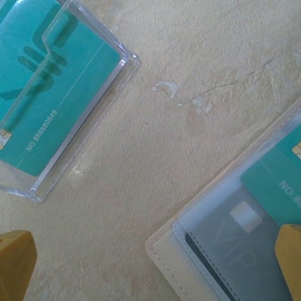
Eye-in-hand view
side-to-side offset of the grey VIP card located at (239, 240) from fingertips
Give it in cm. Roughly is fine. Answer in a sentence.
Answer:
With respect to the gripper tips, the lateral displacement of the grey VIP card located at (239, 240) is 4 centimeters right.
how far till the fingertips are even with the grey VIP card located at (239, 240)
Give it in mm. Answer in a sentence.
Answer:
The forward distance from the fingertips along the approach axis to the grey VIP card located at (239, 240) is 6 millimeters.
